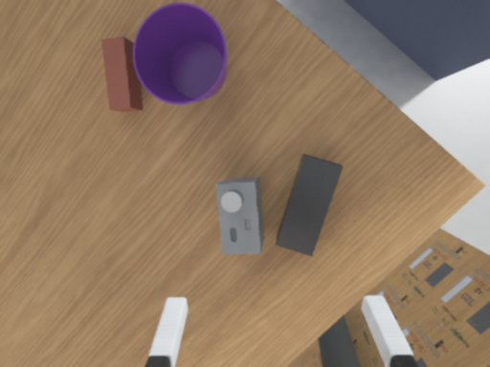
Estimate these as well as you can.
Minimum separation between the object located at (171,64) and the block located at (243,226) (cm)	9
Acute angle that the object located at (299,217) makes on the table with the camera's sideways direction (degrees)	74
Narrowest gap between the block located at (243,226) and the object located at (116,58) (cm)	13
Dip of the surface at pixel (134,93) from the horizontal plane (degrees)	89
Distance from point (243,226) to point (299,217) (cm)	6
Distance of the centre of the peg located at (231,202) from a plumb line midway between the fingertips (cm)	5
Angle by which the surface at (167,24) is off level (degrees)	79
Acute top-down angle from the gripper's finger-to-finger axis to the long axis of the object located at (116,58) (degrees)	88
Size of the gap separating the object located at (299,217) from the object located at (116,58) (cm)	20
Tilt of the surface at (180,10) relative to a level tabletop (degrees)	78
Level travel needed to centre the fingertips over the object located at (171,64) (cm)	19
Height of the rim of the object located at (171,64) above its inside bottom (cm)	6
